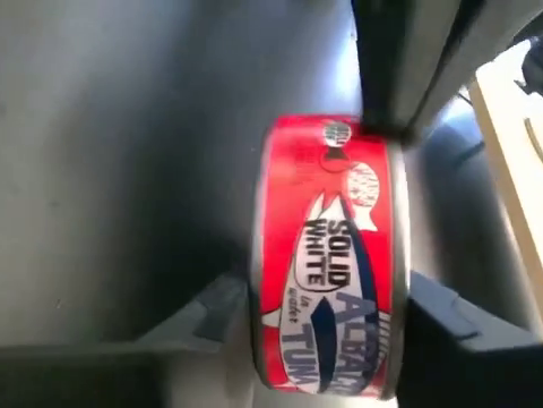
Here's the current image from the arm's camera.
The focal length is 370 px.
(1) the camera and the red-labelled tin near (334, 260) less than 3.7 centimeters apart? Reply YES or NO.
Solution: NO
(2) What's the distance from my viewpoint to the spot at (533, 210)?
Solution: It's about 28.0 centimeters away.
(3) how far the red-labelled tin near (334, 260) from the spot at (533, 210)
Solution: About 28.1 centimeters, straight-line.
